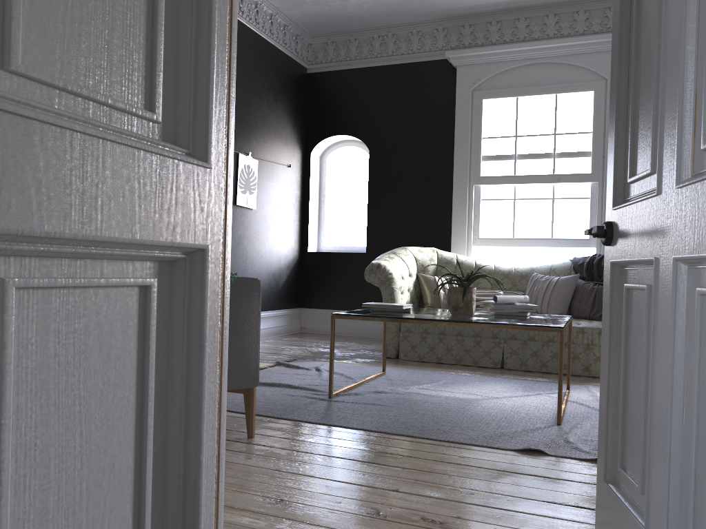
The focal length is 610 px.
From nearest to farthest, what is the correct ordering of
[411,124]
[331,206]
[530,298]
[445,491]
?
[445,491] → [530,298] → [411,124] → [331,206]

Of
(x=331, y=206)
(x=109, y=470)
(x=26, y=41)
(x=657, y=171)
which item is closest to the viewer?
(x=26, y=41)

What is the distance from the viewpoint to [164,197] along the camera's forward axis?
1.11 metres

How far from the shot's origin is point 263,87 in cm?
712

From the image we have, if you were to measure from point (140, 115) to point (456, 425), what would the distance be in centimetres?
272

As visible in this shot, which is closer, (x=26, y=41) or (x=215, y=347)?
(x=26, y=41)

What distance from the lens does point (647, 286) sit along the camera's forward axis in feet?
5.32

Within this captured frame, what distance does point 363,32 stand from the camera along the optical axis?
773cm

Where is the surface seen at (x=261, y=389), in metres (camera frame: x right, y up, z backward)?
(-0.63, -0.78, -4.23)

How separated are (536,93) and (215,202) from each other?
6.45m

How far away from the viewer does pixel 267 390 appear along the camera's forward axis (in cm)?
418

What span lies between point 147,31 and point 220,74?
18 cm

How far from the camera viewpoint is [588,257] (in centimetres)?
627

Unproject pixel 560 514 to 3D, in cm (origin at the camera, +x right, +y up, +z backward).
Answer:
(74, -85, -218)

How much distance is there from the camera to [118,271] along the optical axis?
1.07m

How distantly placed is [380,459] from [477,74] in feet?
18.4

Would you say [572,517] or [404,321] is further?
[404,321]

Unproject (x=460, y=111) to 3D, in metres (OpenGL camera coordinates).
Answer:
(1.28, 1.95, -7.24)

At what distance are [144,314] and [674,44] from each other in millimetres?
1352

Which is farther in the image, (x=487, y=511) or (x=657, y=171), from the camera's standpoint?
(x=487, y=511)

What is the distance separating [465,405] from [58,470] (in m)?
3.22

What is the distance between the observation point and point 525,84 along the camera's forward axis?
7006 millimetres

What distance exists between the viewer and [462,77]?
23.7 ft
